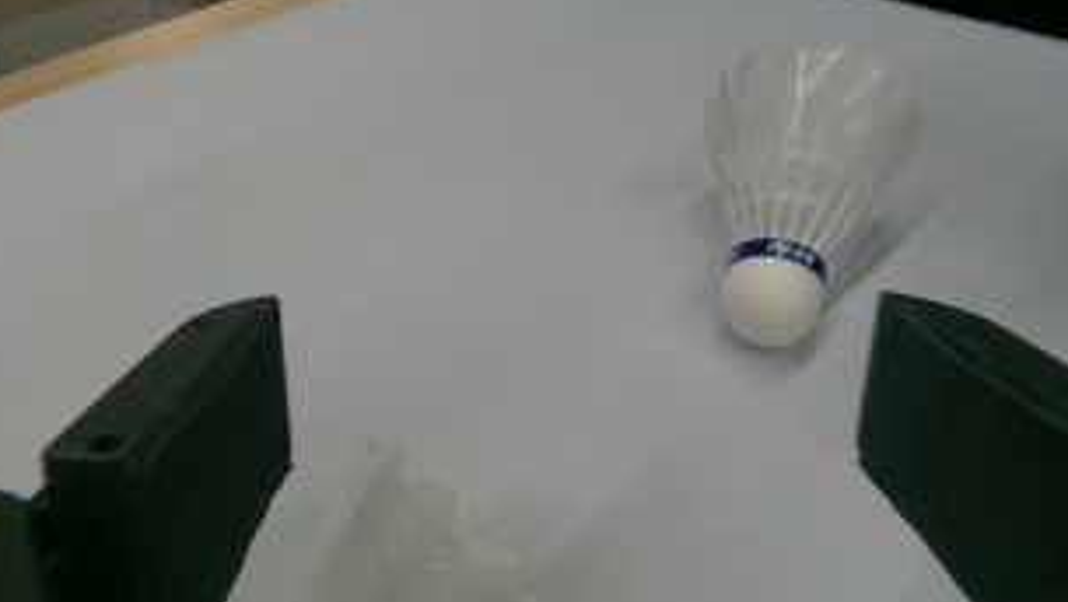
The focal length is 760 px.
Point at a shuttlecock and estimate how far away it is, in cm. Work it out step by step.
Position in the image: (810, 110)
Opposite edges: (722, 279), (853, 51)
Apparent size = √((853 - 722)² + (279 - 51)²) = 263 px
Physical size ≈ 7.4 cm
Distance = focal length × physical size / apparent size = 760 × 7.4 / 263 = 21.4 cm
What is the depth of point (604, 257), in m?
0.237
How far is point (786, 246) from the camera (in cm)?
19.4
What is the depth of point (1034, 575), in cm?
7.2
